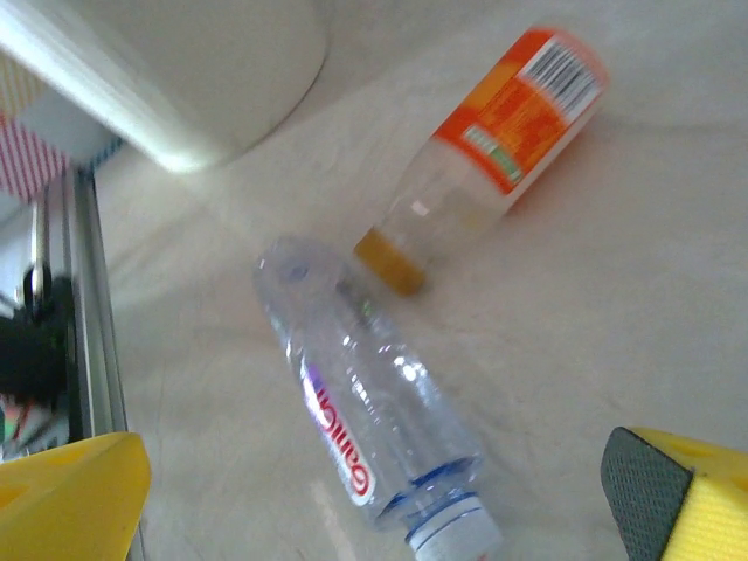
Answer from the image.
If I tell the robot to shift its gripper leftward in the camera frame, will that help it reach the metal rail @ x=88, y=292?
yes

Ranked by vertical place in the image, with rank 1 nearest the top edge, which of the white cap @ x=456, y=533 or the metal rail @ x=88, y=292 has the higher-numbered rank?
the white cap

Swinging the camera to the left, is the bin @ x=210, y=70 lost from view later or earlier than the middle of the current shot?
later

After trading the spots of the metal rail @ x=88, y=292 and the white cap @ x=456, y=533, which way would the white cap @ x=456, y=533 have moved in the picture, left or right?
left

Would rotating the camera to the right push the bin @ x=210, y=70 further from the centre of view?
yes

If a sonar at the camera pinged, whose echo would come back first, the brown cap @ x=390, y=262 or the metal rail @ x=88, y=292?
the brown cap

